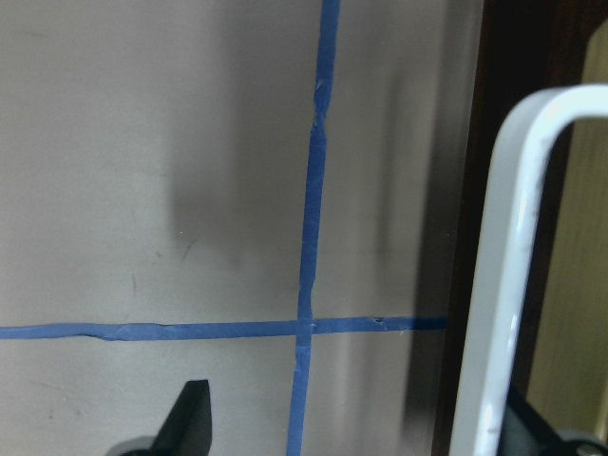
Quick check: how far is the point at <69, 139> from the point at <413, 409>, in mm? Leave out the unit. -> 280
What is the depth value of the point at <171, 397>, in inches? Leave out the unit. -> 10.8
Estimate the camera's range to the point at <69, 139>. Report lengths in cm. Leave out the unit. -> 22.9
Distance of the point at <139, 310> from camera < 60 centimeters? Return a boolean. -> true
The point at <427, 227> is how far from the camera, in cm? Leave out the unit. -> 28.4
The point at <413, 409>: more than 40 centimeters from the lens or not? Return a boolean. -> false
